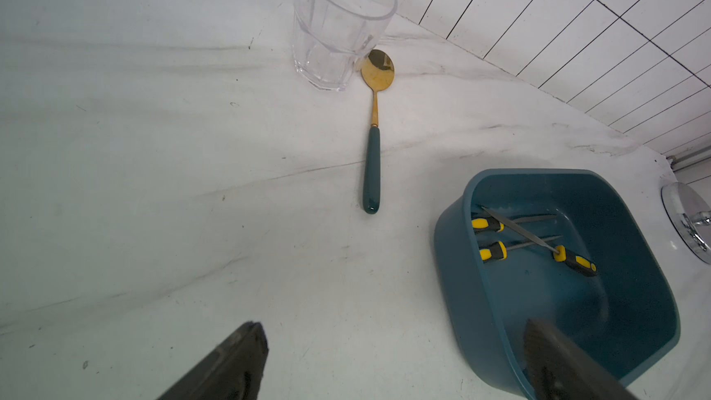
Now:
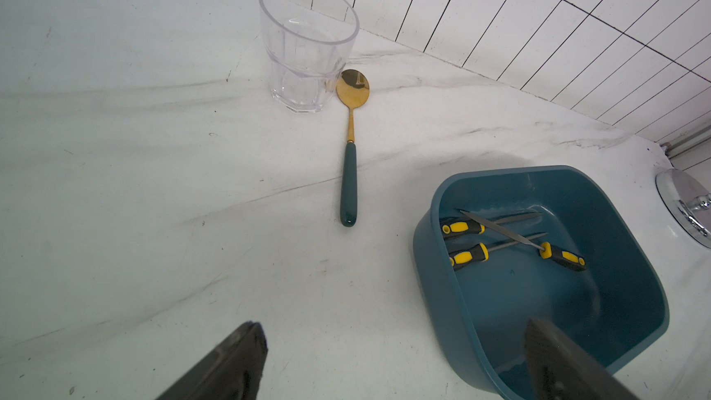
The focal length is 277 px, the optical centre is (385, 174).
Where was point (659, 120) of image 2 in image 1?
[668, 133]
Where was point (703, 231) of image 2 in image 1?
[704, 245]
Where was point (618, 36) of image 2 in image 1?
[644, 43]
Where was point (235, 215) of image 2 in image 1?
[256, 192]
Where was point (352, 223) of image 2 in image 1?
[375, 210]
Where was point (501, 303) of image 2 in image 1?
[516, 302]
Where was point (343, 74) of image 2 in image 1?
[370, 54]
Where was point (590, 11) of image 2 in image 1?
[621, 14]
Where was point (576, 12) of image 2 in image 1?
[607, 13]
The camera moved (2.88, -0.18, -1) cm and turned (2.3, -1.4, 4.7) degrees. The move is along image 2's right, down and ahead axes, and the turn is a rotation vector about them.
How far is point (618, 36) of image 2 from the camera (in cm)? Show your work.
Match in image 1: (644, 43)
Lens distortion: small, but non-square pixels can throw off triangulation
Depth by eye: about 44.8 cm
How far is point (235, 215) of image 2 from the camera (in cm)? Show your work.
Match in image 1: (256, 192)
Lens distortion: small
With the camera's turn undone = (256, 192) rotated by (-2.3, 1.4, -4.7) degrees = (266, 213)
Shift in x = 266 - 235 = 31 px
Pixels from centre = 266 - 385 = -119 px
Depth = (focal length * move right - pixels from centre * move ahead) / shift = (277 * 2.88 - (-119) * (-1)) / 31 = (797.76 - 119) / 31 = 678.76 / 31 = 21.9 cm
